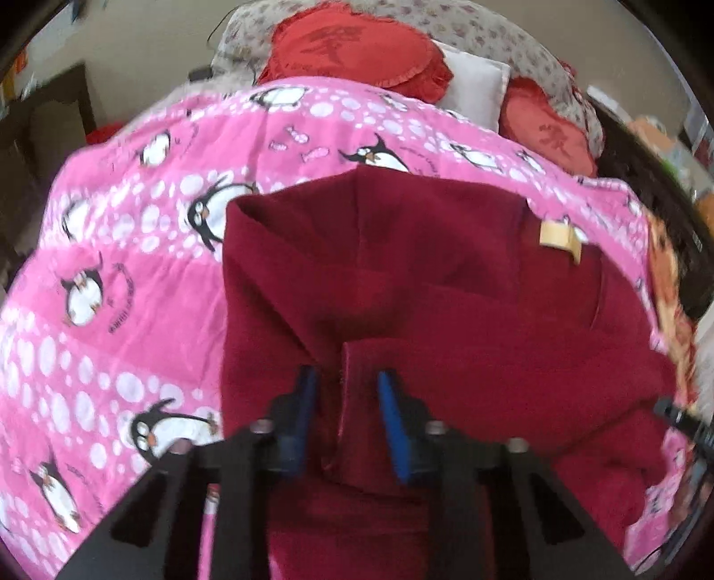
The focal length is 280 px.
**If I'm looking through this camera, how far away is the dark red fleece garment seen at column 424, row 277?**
Roughly 134 mm from the viewpoint.

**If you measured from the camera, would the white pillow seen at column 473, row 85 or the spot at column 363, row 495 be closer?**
The spot at column 363, row 495 is closer.

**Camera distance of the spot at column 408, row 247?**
Close to 132 mm.

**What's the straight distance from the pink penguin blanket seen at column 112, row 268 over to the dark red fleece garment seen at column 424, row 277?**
roughly 193 mm

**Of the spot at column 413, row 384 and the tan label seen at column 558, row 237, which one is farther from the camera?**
It would be the tan label seen at column 558, row 237.

